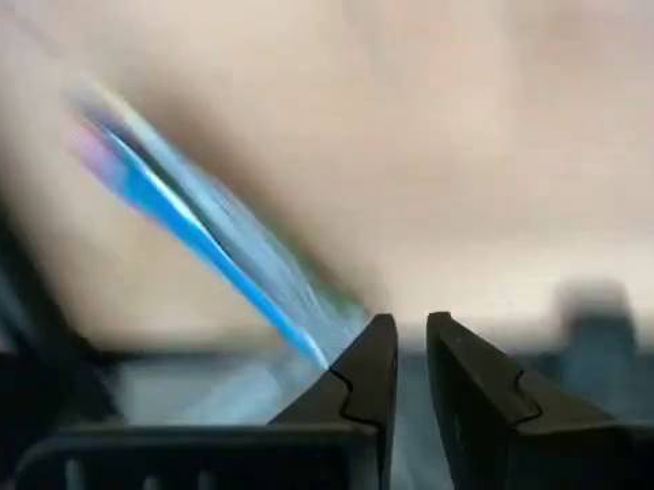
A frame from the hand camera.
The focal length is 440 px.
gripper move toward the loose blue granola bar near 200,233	left 2.8in, up 0.2in and forward 2.2in
